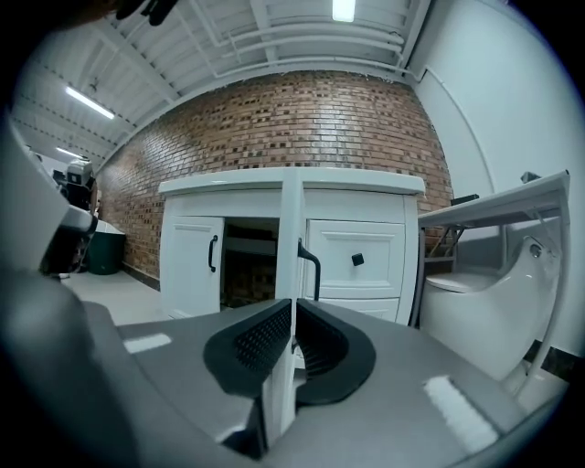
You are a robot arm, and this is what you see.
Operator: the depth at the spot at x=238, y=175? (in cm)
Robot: 39.2
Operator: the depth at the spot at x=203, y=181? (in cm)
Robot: 41.1
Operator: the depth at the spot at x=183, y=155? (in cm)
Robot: 110.0
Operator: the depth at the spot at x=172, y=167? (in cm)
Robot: 111.7
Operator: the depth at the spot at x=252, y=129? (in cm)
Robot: 98.2
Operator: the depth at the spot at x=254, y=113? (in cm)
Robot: 99.7
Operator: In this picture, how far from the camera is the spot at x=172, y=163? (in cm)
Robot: 112.4
